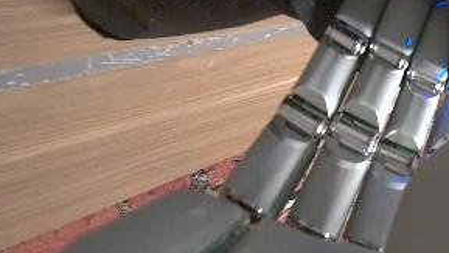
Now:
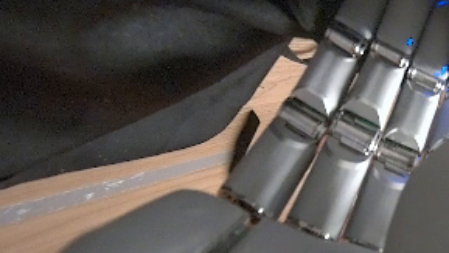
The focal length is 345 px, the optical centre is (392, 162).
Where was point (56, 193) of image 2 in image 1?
[256, 29]
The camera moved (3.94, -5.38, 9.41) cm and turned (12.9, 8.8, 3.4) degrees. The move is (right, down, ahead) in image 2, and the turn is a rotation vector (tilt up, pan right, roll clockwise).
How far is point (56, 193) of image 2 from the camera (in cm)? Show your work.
In image 1: (256, 29)
Lens distortion: small, but non-square pixels can throw off triangulation
Depth by eye ≈ 23.4 cm
